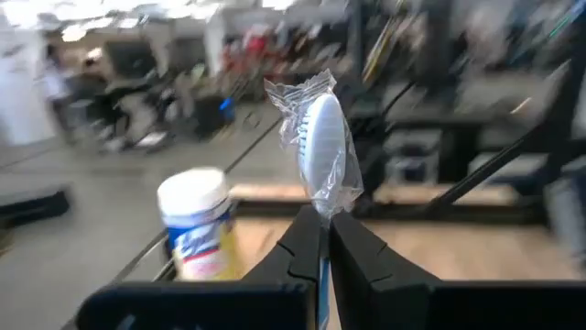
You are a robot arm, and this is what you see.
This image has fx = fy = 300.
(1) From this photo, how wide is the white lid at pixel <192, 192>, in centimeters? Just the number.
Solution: 10.5
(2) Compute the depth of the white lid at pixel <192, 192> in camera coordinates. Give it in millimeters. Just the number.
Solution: 441
